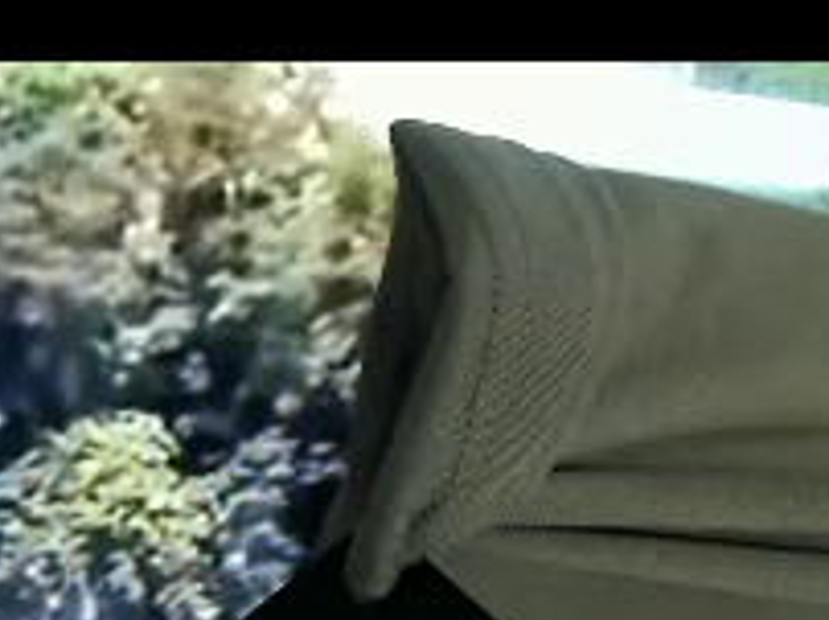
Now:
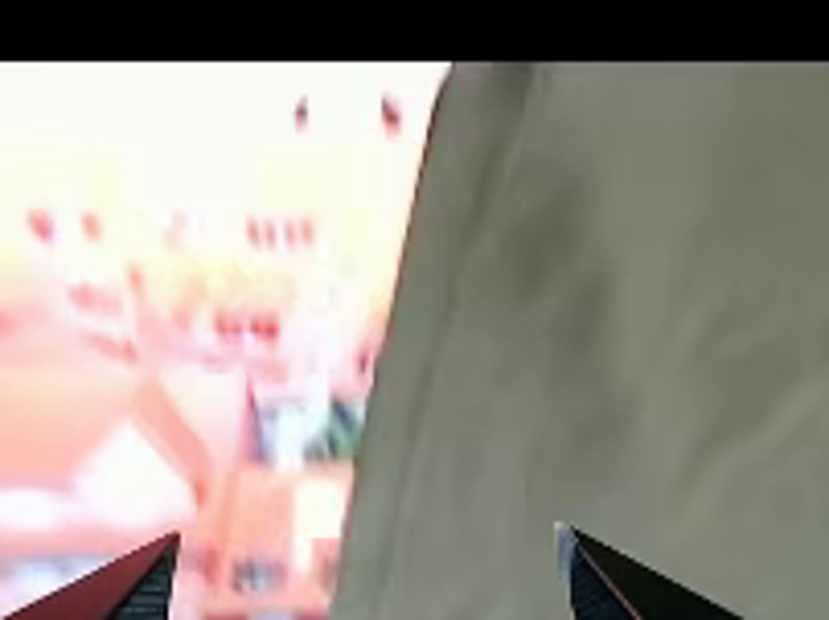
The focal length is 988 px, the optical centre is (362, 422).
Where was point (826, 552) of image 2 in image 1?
out of view
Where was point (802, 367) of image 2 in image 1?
out of view
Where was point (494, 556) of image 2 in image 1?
out of view
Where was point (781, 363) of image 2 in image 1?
out of view
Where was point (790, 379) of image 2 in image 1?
out of view
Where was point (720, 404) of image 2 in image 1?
out of view
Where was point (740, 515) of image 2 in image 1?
out of view
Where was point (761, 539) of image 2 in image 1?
out of view
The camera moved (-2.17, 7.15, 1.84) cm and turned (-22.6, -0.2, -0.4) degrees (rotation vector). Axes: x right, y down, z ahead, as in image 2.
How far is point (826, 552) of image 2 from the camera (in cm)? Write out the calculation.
Same point in image 1: out of view, so can't triangulate
Depth by eye ≈ 31.3 cm
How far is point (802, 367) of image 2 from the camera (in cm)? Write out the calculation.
Same point in image 1: out of view, so can't triangulate
Depth by eye ≈ 27.0 cm
